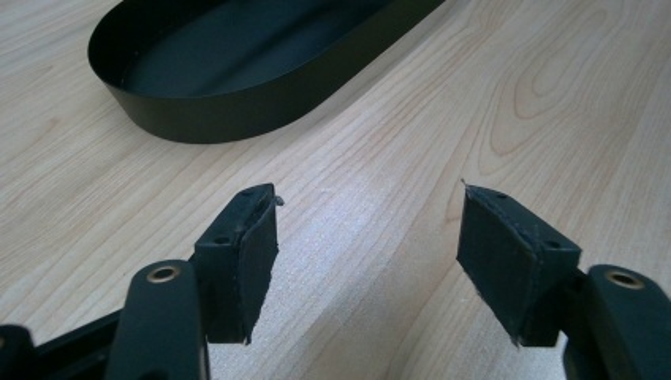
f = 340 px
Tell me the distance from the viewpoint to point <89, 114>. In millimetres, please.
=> Approximately 209 mm.
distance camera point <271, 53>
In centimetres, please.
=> Approximately 22.6 cm.
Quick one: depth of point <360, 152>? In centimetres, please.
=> Approximately 17.3 cm.
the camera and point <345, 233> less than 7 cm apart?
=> Nope.
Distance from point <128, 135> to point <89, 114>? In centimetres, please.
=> Approximately 3.9 cm.
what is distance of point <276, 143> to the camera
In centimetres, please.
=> Approximately 18.2 cm.
